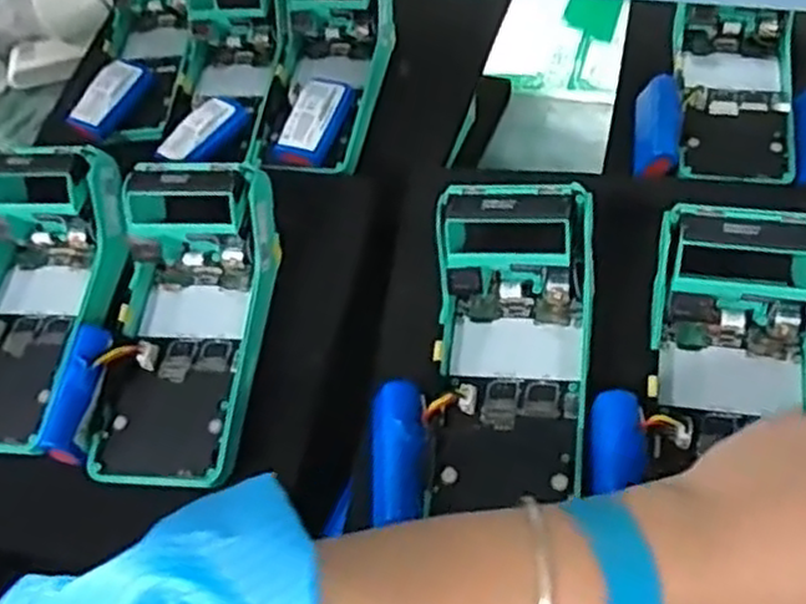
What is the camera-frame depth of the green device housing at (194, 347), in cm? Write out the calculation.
Opposite edges: (213, 166), (157, 488)
Actual size parallel to the image plane ≈ 18.0 cm
Size in the image = sqrt((213 - 157)^2 + (488 - 166)^2) = 327 px
Focal length ≈ 810 px
Depth = focal length * actual size / size in the image = 810 * 18.0 / 327 = 44.6 cm
